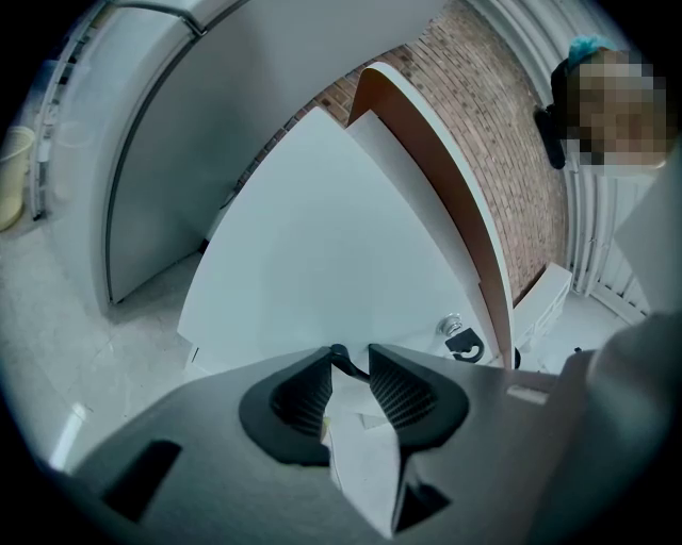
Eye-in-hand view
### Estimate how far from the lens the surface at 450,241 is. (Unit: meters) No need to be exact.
Estimated at 0.20m.

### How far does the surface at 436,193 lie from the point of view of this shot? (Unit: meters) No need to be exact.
It's roughly 0.17m from the lens.

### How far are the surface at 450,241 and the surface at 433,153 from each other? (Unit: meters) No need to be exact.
About 0.12m, straight-line.

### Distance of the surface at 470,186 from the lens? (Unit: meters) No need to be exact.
Depth: 0.12m.

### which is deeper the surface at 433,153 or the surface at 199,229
The surface at 199,229 is farther.

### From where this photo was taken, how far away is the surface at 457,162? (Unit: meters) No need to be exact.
I'd estimate 0.11m.

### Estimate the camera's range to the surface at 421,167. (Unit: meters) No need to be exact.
Its depth is about 0.16m.

